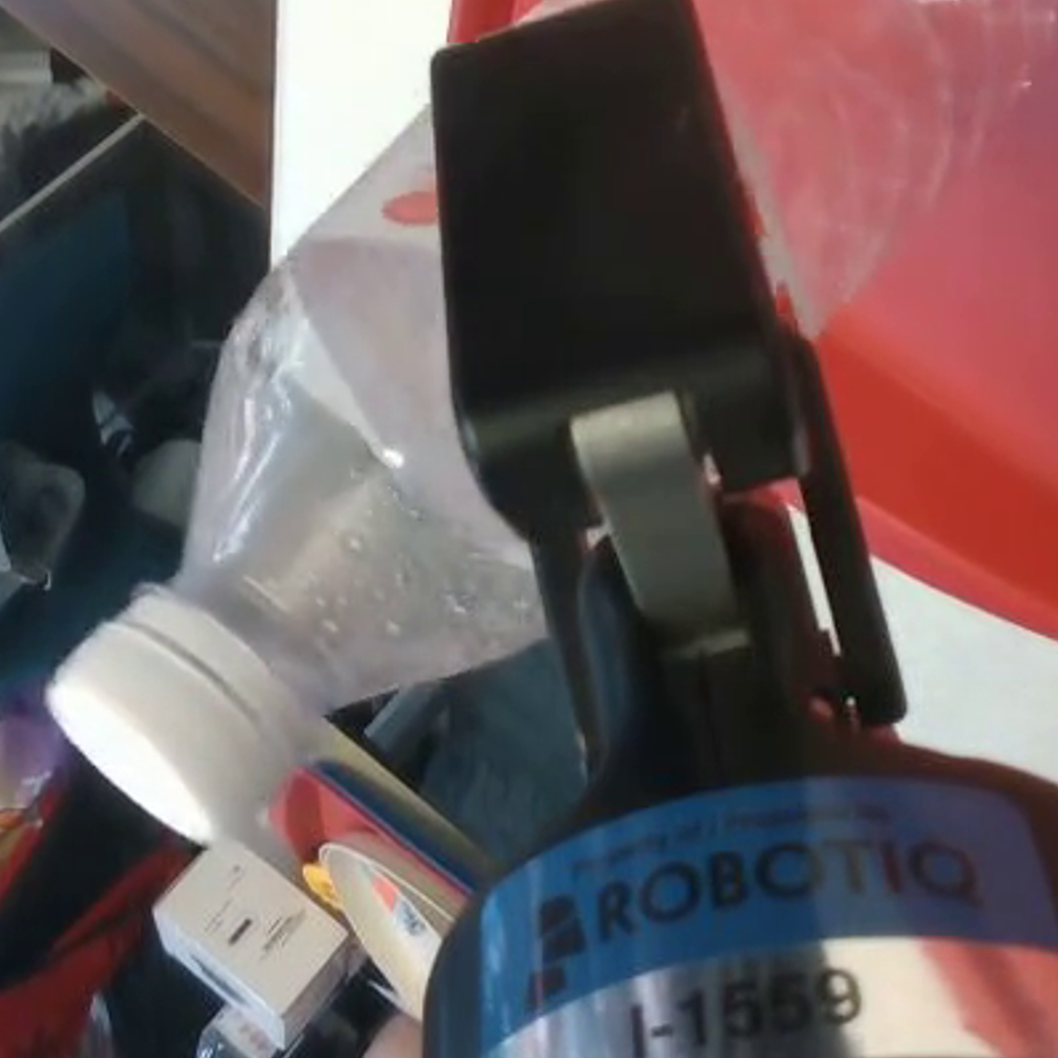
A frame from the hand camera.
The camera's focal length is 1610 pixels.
which of the bottle at column 870, row 3 and the white cap at column 168, row 703 does the camera see from farther away
Reply in plain English.
The bottle is the more distant one.
Does the white cap at column 168, row 703 surpass 0.5 inches in width? Return a boolean.
True
Work out how far the white cap at column 168, row 703 is from the bottle at column 870, row 3. In inches, please. Reply in plain English.
The distance is about 5.7 inches.
